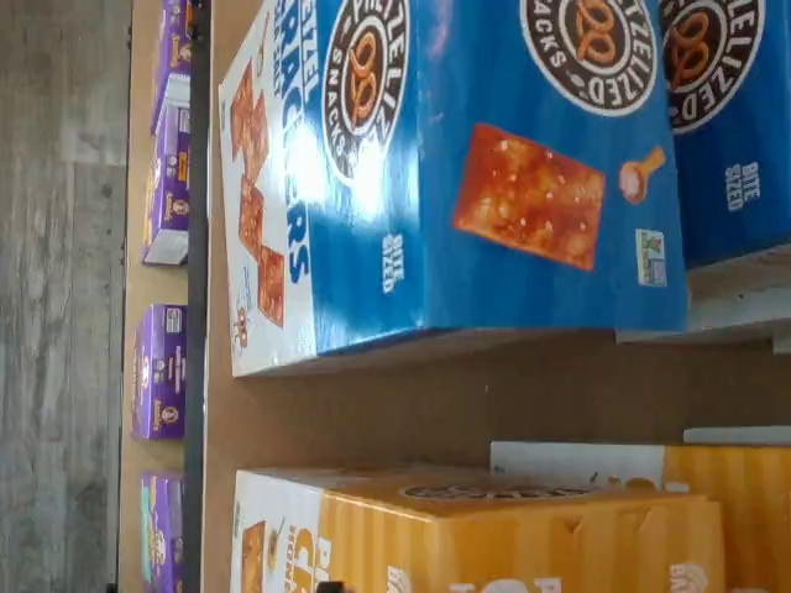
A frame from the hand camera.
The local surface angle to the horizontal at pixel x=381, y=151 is 90 degrees.
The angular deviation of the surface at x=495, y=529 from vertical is 81 degrees.
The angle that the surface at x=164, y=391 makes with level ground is 2 degrees.
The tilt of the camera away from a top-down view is 25 degrees.
